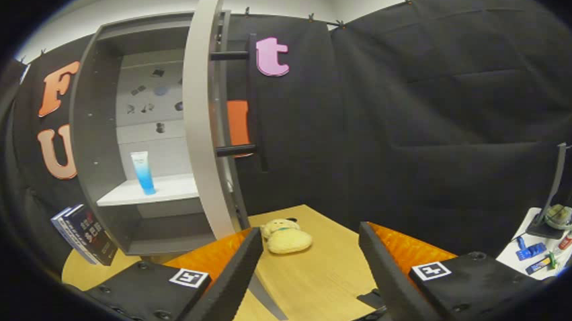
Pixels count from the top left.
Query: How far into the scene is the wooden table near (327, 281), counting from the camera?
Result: 21.0 in
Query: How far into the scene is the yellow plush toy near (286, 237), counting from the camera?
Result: 28.8 in
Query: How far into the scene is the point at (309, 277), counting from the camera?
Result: 21.8 in
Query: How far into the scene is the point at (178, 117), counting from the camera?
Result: 30.9 in
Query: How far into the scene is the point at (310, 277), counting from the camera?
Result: 21.9 in
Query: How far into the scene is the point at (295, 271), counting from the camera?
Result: 23.1 in
